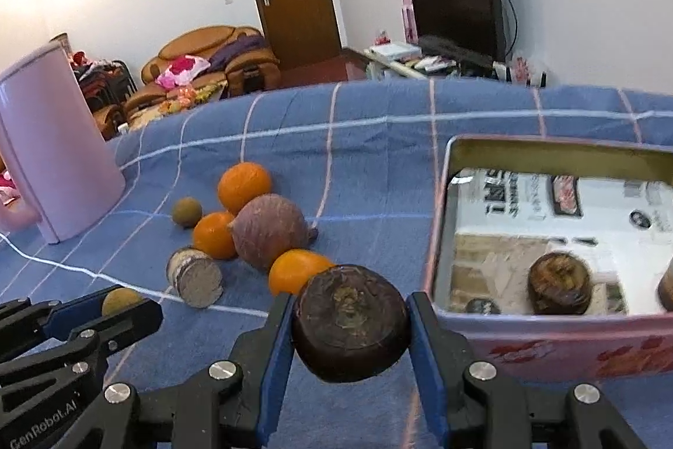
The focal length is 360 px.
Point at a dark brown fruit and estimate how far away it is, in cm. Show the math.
Position in the image: (349, 316)
Endpoints: (296, 349), (401, 297)
Size in the image = sqrt((401 - 296)^2 + (349 - 297)^2) = 117 px
Real size ≈ 3.6 cm
Distance from the camera = focal length * real size / size in the image = 360 * 3.6 / 117 = 11.1 cm
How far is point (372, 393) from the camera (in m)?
0.151
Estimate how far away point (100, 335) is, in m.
0.121
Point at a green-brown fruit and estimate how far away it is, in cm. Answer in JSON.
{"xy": [122, 298], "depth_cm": 15.4}
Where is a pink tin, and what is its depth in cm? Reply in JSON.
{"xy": [537, 348], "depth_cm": 12.2}
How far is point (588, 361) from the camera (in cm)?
12.0
